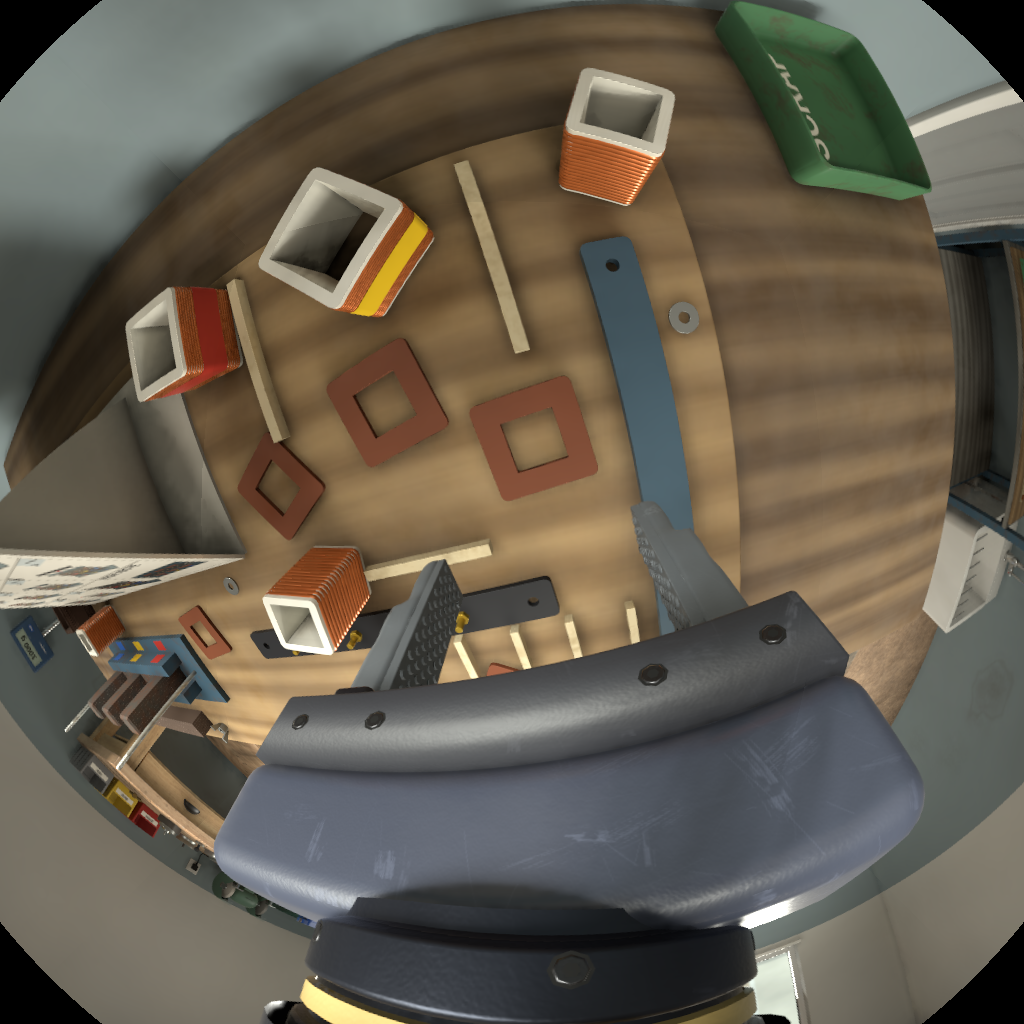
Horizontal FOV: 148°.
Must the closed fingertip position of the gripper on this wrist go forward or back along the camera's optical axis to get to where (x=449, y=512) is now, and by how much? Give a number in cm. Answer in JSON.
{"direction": "forward", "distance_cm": 8.4}

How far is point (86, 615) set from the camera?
12.95 inches

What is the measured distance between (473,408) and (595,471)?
7.6cm

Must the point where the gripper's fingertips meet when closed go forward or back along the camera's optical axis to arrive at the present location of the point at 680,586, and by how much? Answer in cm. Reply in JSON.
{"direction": "back", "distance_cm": 6.3}

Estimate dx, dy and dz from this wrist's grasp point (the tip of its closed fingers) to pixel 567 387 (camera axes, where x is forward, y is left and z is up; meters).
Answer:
(0.047, -0.018, 0.083)

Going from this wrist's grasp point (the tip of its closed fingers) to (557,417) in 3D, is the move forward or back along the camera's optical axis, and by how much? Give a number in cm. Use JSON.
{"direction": "forward", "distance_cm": 5.3}

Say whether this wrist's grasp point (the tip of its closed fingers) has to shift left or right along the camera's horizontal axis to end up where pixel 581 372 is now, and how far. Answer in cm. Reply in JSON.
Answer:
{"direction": "right", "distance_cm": 2.5}

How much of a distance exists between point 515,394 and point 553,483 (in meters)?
0.054

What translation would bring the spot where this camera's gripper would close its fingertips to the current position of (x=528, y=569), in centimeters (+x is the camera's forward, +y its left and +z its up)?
(9.5, 0.1, -2.0)

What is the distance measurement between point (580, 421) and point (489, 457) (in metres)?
0.054

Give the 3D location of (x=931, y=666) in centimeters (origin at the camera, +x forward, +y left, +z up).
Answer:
(125.0, -248.9, -91.7)

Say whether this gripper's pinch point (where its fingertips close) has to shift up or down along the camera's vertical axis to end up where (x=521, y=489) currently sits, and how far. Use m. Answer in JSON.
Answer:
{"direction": "up", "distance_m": 0.030}

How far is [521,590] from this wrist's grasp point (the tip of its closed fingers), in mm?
102

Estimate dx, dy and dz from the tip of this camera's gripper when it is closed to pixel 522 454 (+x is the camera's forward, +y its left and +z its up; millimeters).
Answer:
(67, 6, 49)

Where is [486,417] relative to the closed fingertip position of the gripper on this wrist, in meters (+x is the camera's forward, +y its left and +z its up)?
(0.056, 0.026, 0.068)

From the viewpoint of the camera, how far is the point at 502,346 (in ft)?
0.653

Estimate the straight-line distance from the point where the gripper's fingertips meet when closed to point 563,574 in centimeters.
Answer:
10.0

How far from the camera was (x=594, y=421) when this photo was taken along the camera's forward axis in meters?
0.211

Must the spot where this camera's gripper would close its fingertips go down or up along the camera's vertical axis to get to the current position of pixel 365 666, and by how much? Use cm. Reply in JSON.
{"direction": "down", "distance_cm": 2.8}

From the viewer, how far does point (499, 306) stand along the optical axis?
19.1cm
